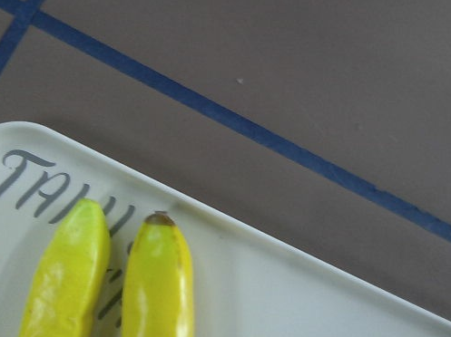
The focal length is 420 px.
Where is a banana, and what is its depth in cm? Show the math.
Location: (158, 291)
Opposite edges: (125, 278), (191, 278)
Size in pixels = 191 - 125 = 66 px
Actual size ≈ 3.3 cm
Depth = focal length * actual size / size in pixels = 420 * 3.3 / 66 = 21.0 cm
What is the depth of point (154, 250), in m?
0.211
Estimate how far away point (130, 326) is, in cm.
20.6
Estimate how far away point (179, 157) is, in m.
0.247
